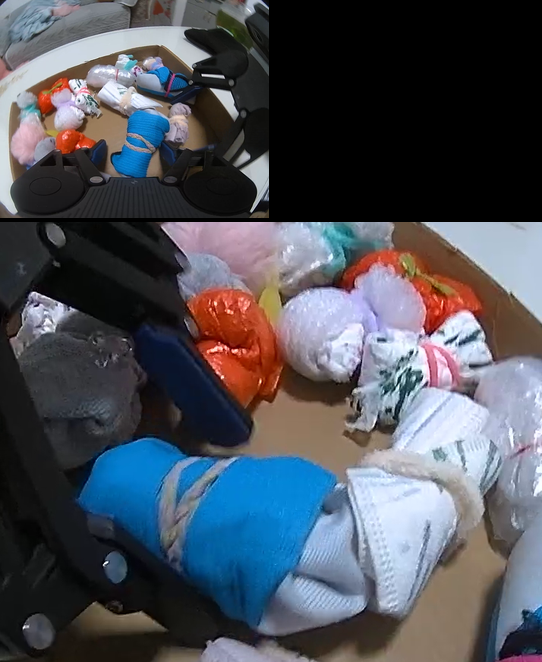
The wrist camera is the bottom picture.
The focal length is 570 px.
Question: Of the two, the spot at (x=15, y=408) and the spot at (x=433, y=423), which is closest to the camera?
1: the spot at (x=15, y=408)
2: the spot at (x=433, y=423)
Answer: 1: the spot at (x=15, y=408)

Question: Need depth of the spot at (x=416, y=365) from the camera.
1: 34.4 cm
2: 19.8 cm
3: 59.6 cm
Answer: 2: 19.8 cm

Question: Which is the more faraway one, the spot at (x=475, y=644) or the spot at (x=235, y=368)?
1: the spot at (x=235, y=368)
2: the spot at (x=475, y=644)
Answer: 1: the spot at (x=235, y=368)

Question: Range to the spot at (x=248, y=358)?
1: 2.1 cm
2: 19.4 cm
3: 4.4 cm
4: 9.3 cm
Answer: 2: 19.4 cm

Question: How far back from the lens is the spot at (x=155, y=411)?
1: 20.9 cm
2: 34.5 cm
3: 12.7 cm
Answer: 1: 20.9 cm

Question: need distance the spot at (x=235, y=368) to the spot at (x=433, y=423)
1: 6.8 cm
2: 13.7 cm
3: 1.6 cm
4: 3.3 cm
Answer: 1: 6.8 cm

